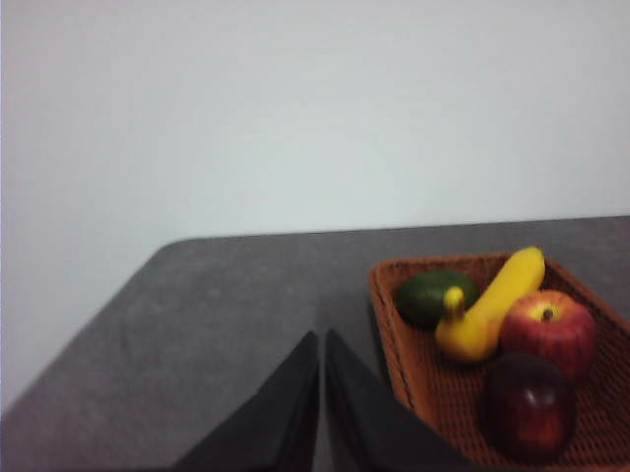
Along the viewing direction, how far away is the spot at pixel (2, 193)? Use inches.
28.2 inches.
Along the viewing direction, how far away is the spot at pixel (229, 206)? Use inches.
29.3 inches.
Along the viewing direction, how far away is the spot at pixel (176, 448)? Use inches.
13.3 inches.
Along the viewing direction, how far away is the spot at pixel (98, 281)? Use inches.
30.7 inches.
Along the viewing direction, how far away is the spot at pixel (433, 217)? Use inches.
30.1 inches.
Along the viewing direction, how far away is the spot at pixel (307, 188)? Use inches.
29.0 inches.
